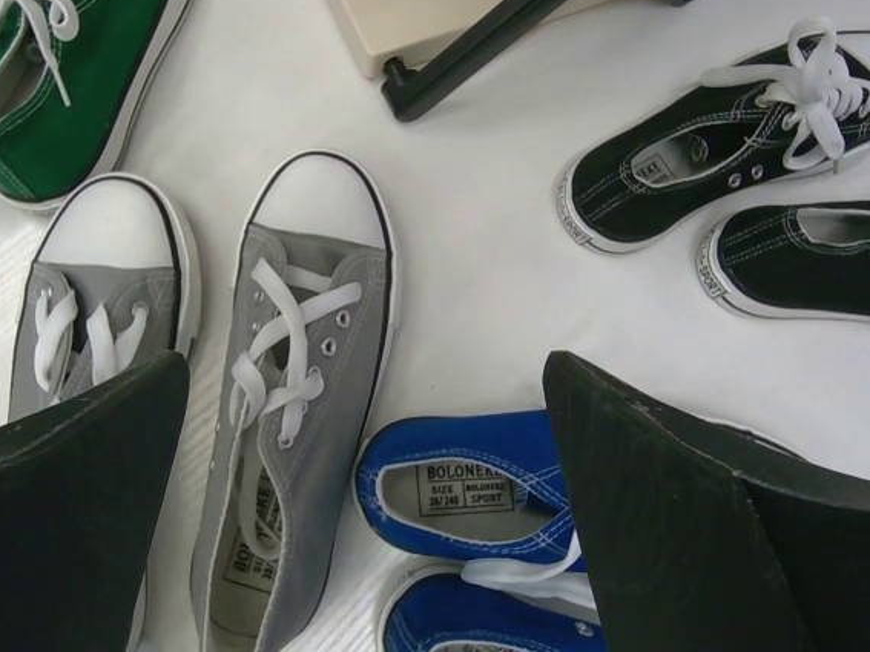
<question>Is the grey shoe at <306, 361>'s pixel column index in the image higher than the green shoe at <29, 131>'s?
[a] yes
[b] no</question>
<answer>[a]</answer>
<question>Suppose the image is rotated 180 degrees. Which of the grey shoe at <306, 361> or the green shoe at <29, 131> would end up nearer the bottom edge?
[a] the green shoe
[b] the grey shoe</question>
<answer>[a]</answer>
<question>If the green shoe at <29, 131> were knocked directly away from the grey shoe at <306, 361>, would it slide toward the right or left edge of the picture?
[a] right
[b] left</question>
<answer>[b]</answer>
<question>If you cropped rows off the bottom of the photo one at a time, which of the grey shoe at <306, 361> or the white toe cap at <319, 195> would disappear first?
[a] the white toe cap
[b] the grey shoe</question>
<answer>[b]</answer>
